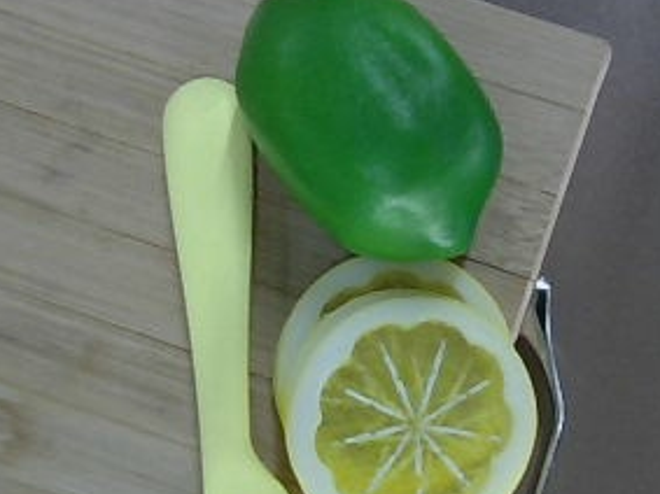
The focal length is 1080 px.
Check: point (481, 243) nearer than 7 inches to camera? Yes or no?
no

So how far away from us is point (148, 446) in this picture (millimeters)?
272 millimeters

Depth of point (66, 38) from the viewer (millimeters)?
295 millimeters

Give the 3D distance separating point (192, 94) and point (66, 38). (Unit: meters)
0.041 meters

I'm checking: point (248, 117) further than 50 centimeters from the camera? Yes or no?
no

